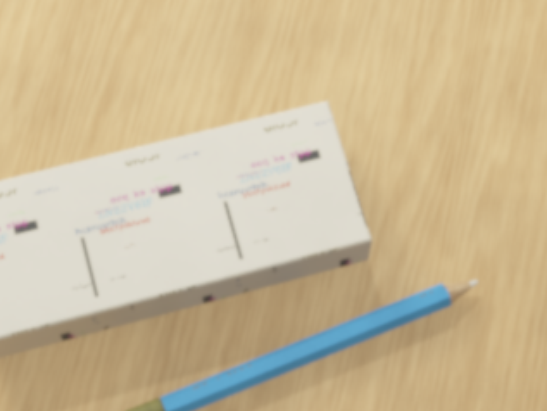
1. How far is the box at x=157, y=228 from me, looking through this camera? No need to be exact.
56 cm.
2. What's the distance to the pencil at x=294, y=356 from the camera position? No need to be exact.
55 cm.
3. How far is point x=233, y=385 from where the picture was taken? No need to be exact.
55 cm.
4. Check whether the distance from the camera to point x=339, y=194 is below 40 cm. (Y/N)
N.
5. distance from camera to point x=237, y=178? No need to be exact.
56 cm.
